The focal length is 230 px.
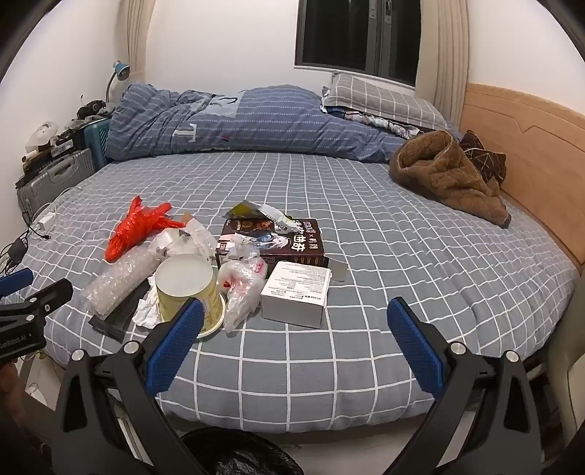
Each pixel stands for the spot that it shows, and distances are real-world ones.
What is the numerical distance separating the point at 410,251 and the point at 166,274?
394 mm

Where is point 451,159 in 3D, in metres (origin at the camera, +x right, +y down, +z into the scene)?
(0.501, -0.256, 0.578)

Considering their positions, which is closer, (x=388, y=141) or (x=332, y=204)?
(x=332, y=204)

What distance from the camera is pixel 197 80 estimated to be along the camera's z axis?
0.999 metres

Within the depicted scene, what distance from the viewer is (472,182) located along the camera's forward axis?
0.581 m

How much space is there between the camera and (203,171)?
0.708 m

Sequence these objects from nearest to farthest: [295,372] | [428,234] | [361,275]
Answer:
[295,372] → [361,275] → [428,234]

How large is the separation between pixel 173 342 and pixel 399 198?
652 mm

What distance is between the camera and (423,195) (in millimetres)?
643

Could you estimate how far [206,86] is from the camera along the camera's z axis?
1025 millimetres

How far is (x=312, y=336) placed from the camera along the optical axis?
23.5cm

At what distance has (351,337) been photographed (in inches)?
9.43

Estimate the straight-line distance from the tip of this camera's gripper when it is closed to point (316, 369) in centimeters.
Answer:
12.8

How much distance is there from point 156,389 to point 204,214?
0.440m

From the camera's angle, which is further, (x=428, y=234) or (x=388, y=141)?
(x=388, y=141)

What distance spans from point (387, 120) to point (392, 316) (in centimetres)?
105.4

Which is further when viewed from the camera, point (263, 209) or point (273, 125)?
point (273, 125)

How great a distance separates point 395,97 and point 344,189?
2.414 feet

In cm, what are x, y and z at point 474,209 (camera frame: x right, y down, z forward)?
(54.7, -9.0, 53.7)

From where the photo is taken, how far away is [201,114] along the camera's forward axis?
836 mm

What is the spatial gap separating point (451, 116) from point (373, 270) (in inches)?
54.39

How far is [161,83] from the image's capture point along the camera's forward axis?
962 mm

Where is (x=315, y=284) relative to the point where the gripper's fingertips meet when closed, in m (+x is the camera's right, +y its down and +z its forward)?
(0.019, 0.016, 0.125)

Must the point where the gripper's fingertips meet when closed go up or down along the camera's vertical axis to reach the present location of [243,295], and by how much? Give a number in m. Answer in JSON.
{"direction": "down", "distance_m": 0.027}

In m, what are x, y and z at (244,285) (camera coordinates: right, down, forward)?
(-0.060, 0.053, 0.243)

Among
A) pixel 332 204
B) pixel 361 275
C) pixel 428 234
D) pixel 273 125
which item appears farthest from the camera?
pixel 273 125

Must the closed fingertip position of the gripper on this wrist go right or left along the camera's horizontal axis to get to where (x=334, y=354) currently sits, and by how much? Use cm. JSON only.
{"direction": "right", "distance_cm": 3.9}
